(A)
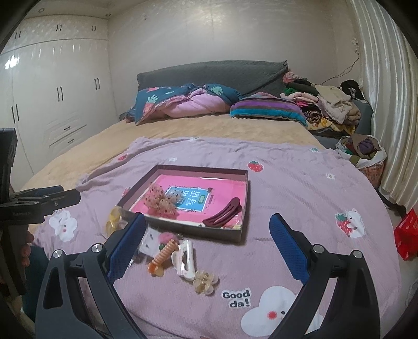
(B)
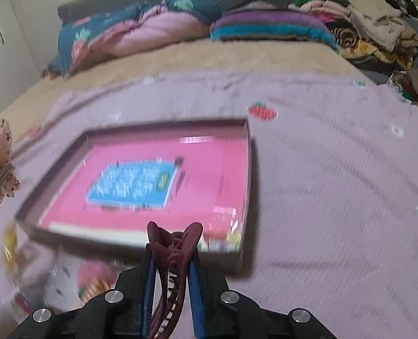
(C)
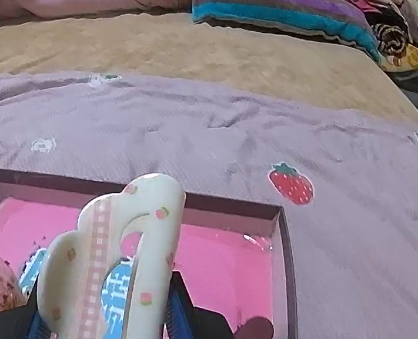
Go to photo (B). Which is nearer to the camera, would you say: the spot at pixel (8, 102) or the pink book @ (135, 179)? It looks like the pink book @ (135, 179) is nearer.
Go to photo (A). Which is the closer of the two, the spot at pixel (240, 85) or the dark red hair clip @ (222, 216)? Closer: the dark red hair clip @ (222, 216)
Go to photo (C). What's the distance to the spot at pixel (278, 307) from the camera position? Around 27.8 cm.
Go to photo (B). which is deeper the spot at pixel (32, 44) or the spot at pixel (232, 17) The spot at pixel (32, 44) is further away.
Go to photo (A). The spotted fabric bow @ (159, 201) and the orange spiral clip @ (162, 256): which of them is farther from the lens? The spotted fabric bow.
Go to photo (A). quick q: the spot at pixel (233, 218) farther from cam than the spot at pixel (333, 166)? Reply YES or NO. NO
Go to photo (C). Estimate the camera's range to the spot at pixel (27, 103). 51.8 cm, roughly.
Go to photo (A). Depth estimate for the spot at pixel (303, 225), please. I'd say 29.8 cm.
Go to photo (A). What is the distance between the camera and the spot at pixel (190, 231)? Close to 30.7 cm.
